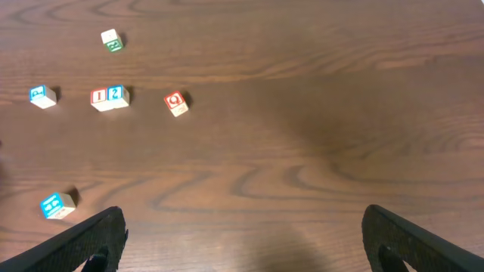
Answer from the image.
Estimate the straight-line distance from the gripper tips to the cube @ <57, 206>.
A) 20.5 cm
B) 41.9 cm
B) 41.9 cm
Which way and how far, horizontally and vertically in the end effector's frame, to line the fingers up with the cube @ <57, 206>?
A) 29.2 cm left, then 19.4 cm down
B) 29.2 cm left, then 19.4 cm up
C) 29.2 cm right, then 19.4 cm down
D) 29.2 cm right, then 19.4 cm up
A) 29.2 cm left, then 19.4 cm down
